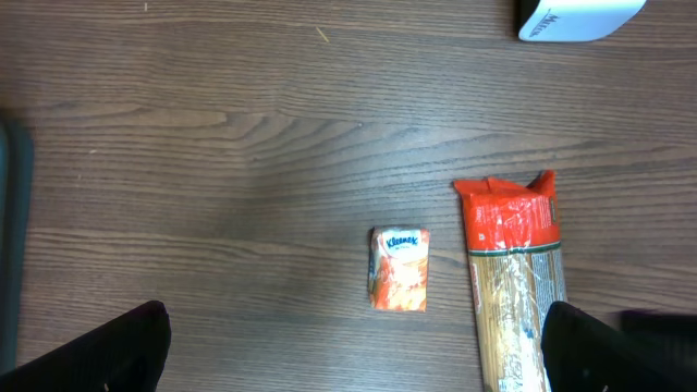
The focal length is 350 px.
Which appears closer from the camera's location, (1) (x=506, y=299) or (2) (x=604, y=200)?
(1) (x=506, y=299)

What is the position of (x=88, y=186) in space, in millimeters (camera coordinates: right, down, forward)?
(-258, -11, 345)

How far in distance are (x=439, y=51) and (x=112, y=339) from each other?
35.1cm

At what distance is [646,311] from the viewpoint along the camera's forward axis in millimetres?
357

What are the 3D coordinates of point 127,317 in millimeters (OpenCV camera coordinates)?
(-51, 28, 81)

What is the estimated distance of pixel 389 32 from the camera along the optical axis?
1.133 ft

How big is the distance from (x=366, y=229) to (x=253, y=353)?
6.62 inches

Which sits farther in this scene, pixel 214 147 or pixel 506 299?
pixel 214 147

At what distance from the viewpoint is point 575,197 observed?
1.157ft

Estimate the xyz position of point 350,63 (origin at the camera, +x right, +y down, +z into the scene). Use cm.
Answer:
(-0.1, -13.1, 34.5)

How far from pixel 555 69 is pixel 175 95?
1.235ft

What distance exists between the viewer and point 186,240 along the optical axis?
34.8 cm

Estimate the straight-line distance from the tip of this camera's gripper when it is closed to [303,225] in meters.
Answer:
0.258

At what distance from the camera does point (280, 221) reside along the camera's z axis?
13.73 inches

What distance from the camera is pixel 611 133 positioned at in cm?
35.1

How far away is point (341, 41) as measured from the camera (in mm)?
345

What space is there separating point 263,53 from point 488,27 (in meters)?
0.223

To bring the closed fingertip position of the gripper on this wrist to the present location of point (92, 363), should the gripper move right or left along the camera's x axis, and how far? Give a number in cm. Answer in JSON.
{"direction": "left", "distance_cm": 4.9}

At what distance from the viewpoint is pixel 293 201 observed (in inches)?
13.71

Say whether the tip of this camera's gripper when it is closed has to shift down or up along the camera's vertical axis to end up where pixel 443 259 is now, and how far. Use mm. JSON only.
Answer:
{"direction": "down", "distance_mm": 28}

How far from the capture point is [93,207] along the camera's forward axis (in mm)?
346

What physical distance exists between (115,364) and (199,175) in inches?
11.60

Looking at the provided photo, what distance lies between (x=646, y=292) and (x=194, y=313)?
1.501ft

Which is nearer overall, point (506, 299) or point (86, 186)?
point (506, 299)

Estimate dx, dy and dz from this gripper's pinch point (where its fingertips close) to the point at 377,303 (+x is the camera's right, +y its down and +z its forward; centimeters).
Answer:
(2.5, 6.3, 22.9)
